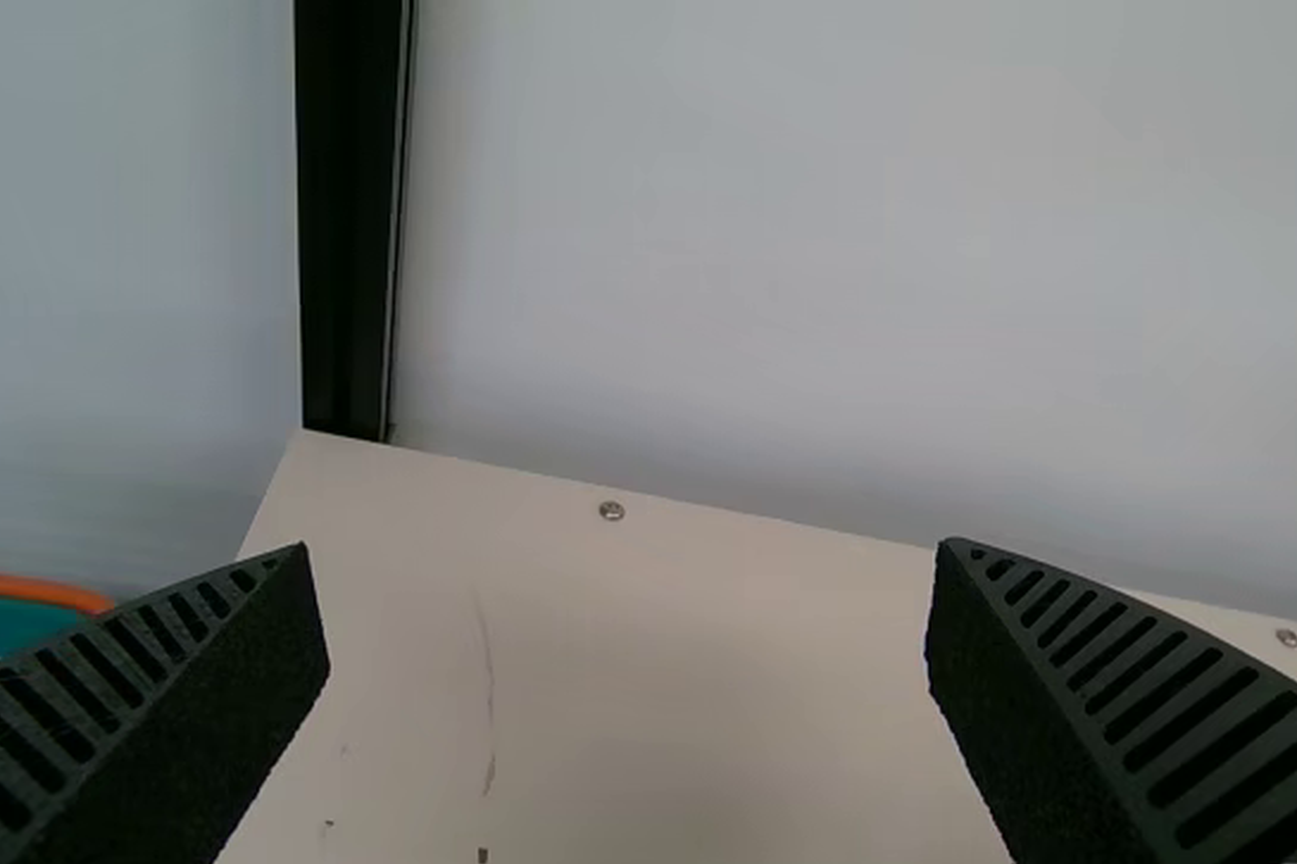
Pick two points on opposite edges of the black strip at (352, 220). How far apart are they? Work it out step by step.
Physical size ≈ 4.3 cm
Endpoints: (301, 220), (398, 220)
Size in the image = 398 - 301 = 97 px
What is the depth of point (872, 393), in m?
0.53
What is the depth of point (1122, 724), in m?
0.09
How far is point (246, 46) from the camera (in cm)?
40.4
